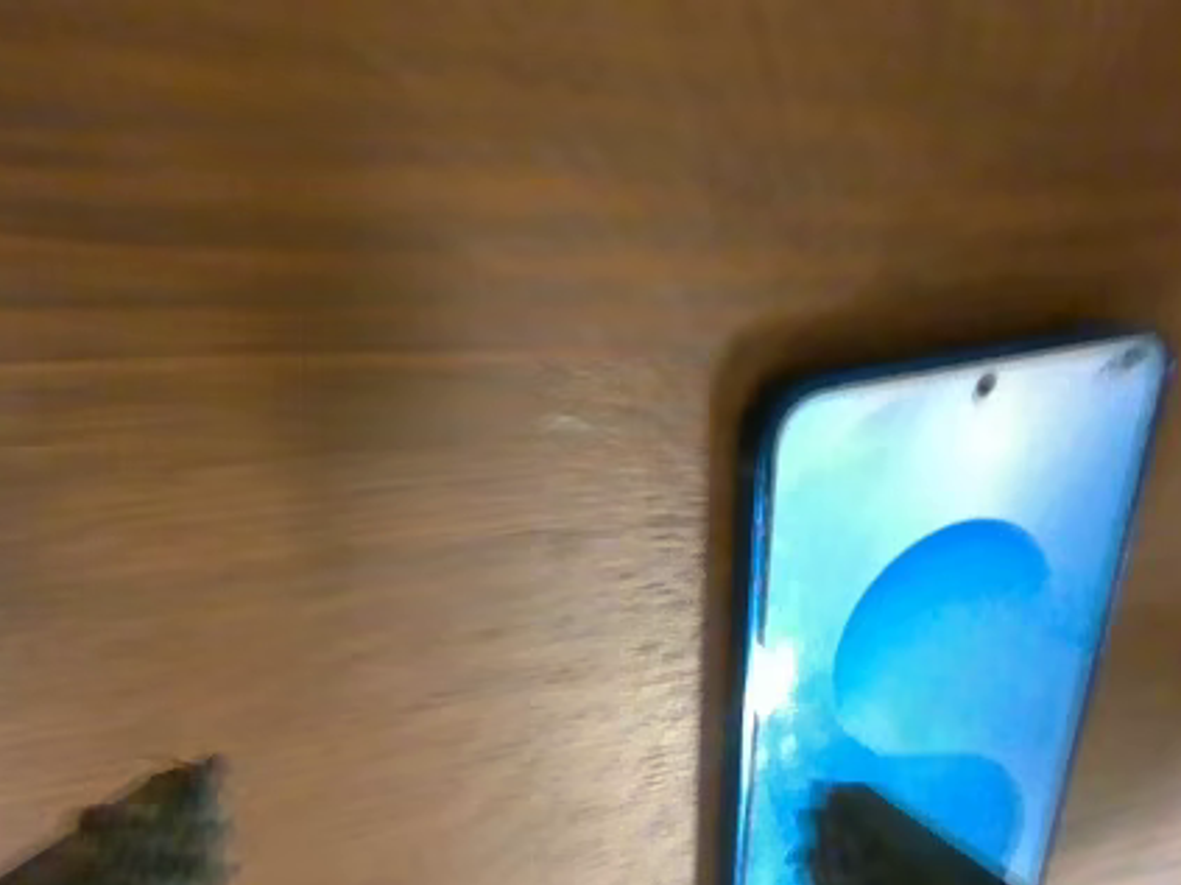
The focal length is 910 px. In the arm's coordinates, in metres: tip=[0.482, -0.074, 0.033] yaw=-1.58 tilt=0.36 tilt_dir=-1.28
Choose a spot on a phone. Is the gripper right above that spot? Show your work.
Phone: at (942, 473)
Where the gripper would land: (429, 644)
Offset right in the image ≈ 0.079 m
Offset up in the image ≈ 0.022 m
Image right, in the arm's axes = (cos(yaw), sin(yaw)) = (cos(-1.58), sin(-1.58)) = (-0.009, -1.000)
Image up, in the arm's axes = (-sin(yaw), cos(yaw)) = (1.000, -0.009)
Move = offset right · image right + offset up · image up = 0.079 · (-0.009, -1.000) + 0.022 · (1.000, -0.009) = (0.021, -0.079) m
Goal = tip + move = (0.482, -0.074) + (0.021, -0.079) = (0.503, -0.153) m
Distance to move = √(0.021² + (-0.079)²) = 0.082 m
Lined up (within 0.02 m)? 0.082 ≥ 0.02, so no
